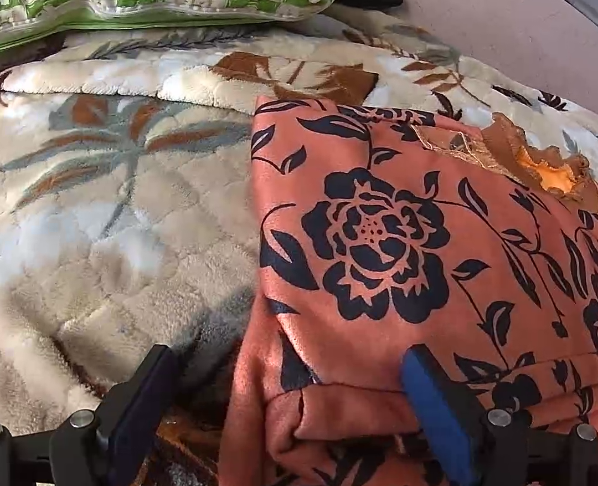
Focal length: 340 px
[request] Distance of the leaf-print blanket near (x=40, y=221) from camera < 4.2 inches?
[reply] No.
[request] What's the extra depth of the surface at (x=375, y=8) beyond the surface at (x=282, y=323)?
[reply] 8.4 inches.
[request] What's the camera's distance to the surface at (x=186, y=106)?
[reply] 8.1 inches.
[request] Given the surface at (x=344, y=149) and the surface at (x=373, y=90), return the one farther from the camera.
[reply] The surface at (x=373, y=90).
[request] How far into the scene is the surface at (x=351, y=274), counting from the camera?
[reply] 5.1 inches.
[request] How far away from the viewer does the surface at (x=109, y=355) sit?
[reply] 4.2 inches.
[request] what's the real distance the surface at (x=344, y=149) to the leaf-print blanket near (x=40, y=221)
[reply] 6.4 inches.
